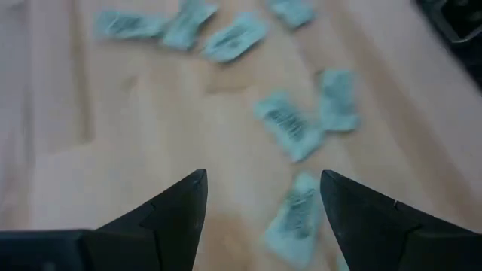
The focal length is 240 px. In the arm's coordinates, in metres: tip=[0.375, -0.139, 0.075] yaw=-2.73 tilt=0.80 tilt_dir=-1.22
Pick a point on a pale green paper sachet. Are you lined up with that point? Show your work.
Pale green paper sachet: at (297, 132)
Where the gripper would land if lowered vertically: (252, 206)
Error right in the image ≈ 0.033 m
Error up in the image ≈ 0.053 m
Image right, in the arm's axes = (cos(yaw), sin(yaw)) = (cos(-2.73), sin(-2.73)) = (-0.916, -0.400)
Image up, in the arm's axes = (-sin(yaw), cos(yaw)) = (0.400, -0.916)
Move = error right × image right + error up × image up = 0.033 × (-0.916, -0.400) + 0.053 × (0.400, -0.916) = (-0.009, -0.062) m
New position = tip + move = (0.375, -0.139) + (-0.009, -0.062) = (0.366, -0.201) m
Distance to move = √((-0.009)² + (-0.062)²) = 0.063 m
Lined up (within 0.02 m)? 0.063 ≥ 0.02, so no
